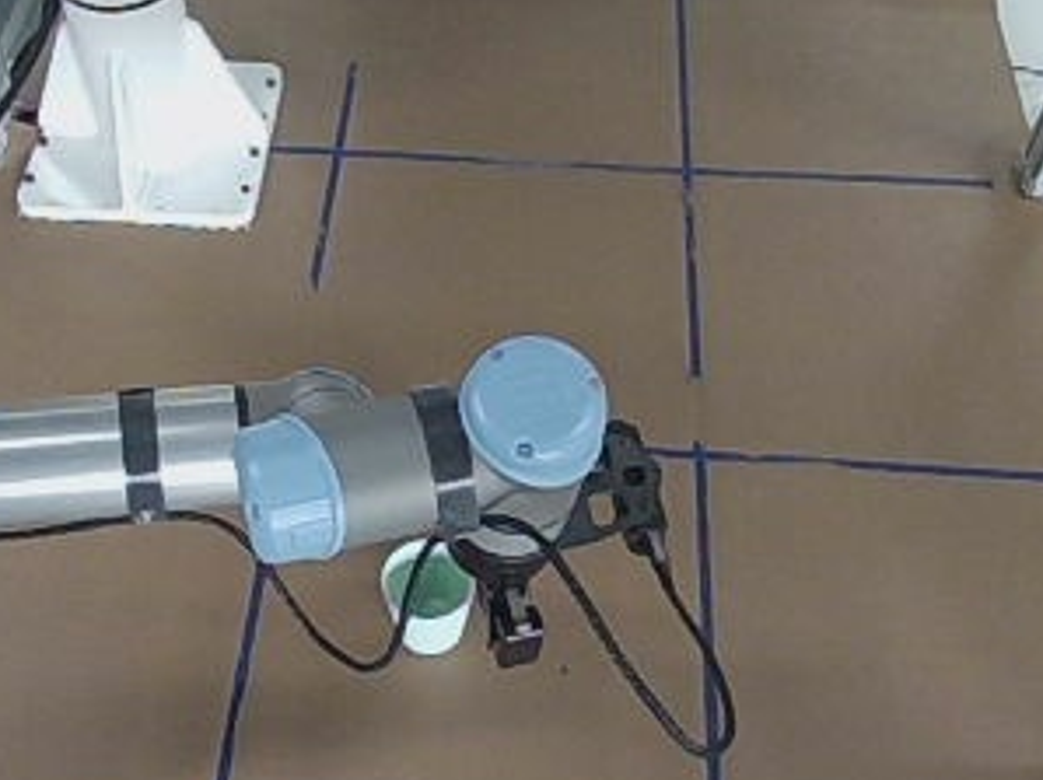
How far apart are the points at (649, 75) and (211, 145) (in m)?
0.54
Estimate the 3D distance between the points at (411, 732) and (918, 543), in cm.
49.9
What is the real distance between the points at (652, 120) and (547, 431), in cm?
97.4
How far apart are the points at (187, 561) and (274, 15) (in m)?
0.81
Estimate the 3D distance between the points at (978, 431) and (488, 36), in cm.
77.8
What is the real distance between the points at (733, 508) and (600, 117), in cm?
56.0
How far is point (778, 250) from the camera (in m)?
1.40
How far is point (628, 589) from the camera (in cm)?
115.7
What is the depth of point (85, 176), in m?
1.44
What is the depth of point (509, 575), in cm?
81.1
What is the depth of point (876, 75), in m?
1.57
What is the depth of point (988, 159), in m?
1.47
